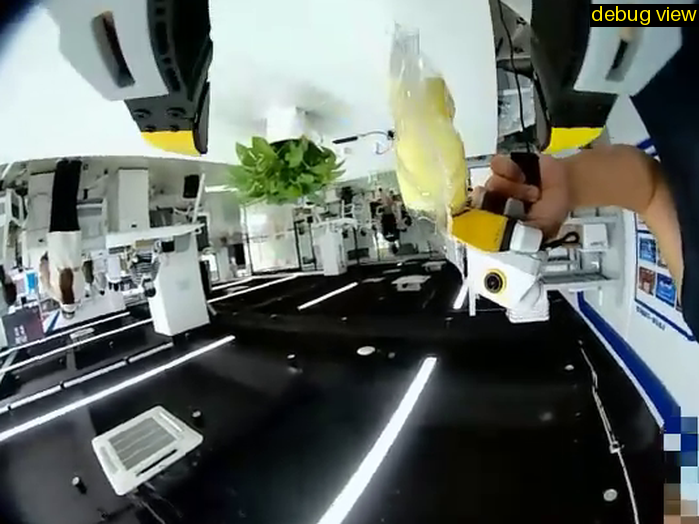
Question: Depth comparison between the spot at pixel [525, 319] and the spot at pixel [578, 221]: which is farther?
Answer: It would be the spot at pixel [525, 319].

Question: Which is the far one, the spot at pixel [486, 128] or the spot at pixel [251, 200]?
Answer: The spot at pixel [486, 128], I'd say.

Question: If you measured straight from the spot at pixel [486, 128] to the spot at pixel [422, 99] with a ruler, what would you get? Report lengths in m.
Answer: approx 1.26 meters

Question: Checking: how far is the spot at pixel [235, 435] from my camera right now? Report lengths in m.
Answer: It's 2.02 meters away.

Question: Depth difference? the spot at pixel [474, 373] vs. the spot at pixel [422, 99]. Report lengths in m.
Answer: Depth difference is 2.49 meters.

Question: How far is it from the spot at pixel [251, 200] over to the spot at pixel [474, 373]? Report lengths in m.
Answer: Just about 2.84 meters.

